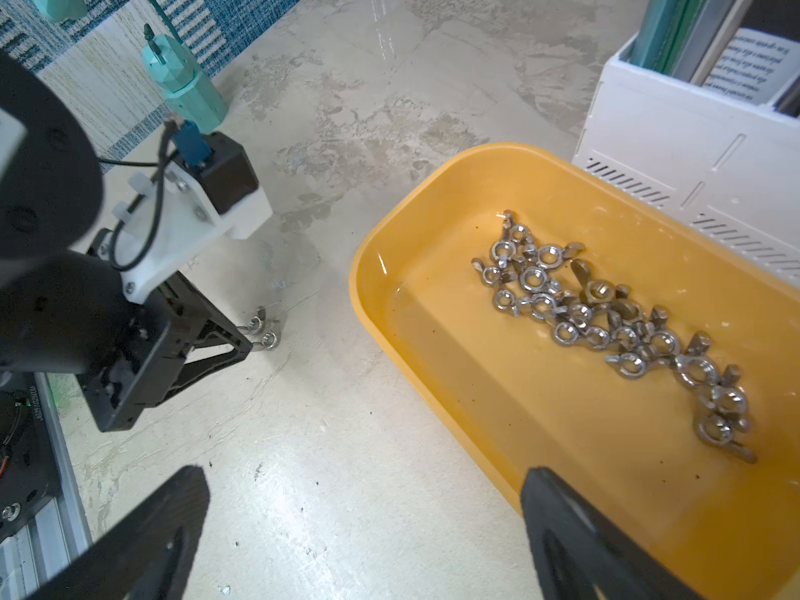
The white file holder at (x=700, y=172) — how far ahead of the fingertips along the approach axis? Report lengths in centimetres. 16.3 centimetres
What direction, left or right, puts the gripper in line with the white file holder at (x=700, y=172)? Right
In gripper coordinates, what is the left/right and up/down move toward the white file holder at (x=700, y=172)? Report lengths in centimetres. 21.2 centimetres to the right, then 5.8 centimetres up
